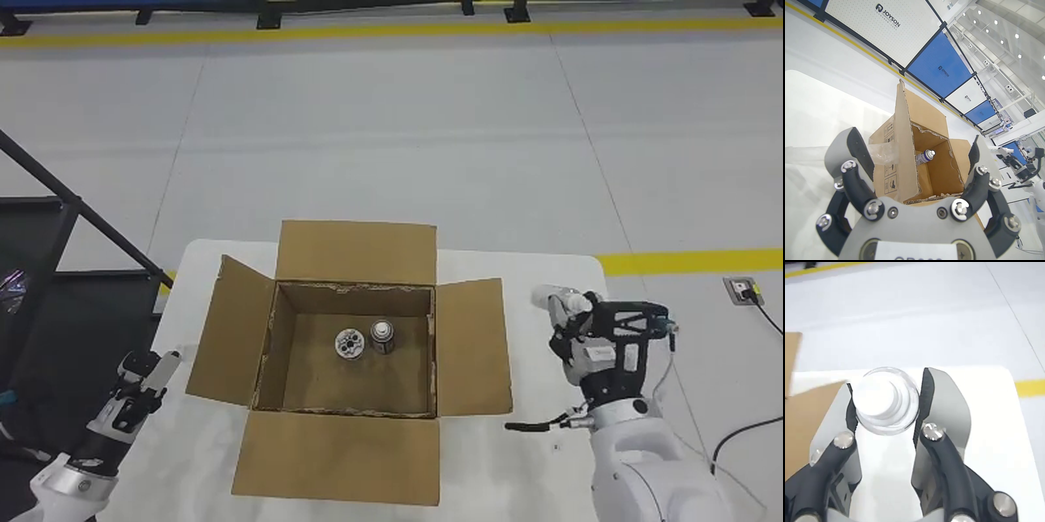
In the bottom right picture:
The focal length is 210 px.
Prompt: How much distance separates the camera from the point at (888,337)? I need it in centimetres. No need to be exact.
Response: It's about 143 centimetres away.

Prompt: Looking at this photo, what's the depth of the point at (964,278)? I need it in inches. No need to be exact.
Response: It's about 68 inches away.

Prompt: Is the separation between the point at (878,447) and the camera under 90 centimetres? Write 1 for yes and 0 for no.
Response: 1

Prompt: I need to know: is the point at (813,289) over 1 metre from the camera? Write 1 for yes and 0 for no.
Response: 1

